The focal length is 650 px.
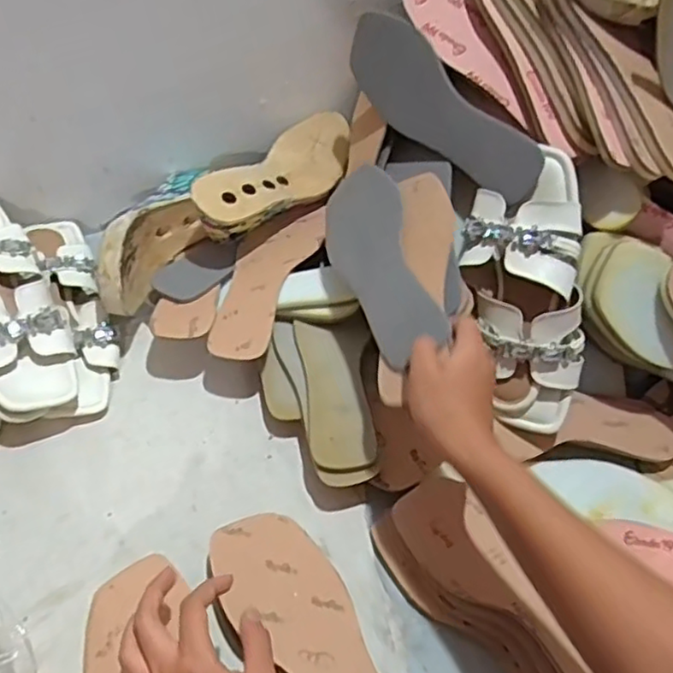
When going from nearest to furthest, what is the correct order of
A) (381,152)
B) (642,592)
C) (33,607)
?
(642,592) < (33,607) < (381,152)

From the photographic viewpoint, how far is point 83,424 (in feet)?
2.046

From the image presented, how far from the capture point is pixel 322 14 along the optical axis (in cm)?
68.5

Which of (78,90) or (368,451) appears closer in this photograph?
(368,451)

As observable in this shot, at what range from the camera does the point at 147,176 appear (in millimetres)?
745

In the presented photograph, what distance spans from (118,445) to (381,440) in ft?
0.816

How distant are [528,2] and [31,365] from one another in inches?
21.49

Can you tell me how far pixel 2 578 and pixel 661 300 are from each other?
60.3 cm

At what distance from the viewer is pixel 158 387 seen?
653 mm

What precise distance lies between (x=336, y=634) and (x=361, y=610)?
0.136 feet

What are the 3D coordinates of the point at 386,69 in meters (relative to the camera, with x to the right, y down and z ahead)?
(0.049, -0.261, 0.644)

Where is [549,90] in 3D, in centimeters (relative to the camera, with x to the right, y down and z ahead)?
(18.5, -21.4, 57.2)

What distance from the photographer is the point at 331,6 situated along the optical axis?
678 mm

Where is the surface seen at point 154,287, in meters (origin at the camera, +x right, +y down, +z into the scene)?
(-0.184, -0.049, 0.663)

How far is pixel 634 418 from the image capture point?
62.3 cm

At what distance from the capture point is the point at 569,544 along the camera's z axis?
1.309 feet

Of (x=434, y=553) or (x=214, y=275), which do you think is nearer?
(x=434, y=553)

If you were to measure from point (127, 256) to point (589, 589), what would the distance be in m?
0.489

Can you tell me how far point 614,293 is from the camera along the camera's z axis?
58.1 centimetres

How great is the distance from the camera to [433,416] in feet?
1.487

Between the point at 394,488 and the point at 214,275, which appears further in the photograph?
the point at 214,275

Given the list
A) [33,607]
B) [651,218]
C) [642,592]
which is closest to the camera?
[642,592]

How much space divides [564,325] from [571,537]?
0.718ft
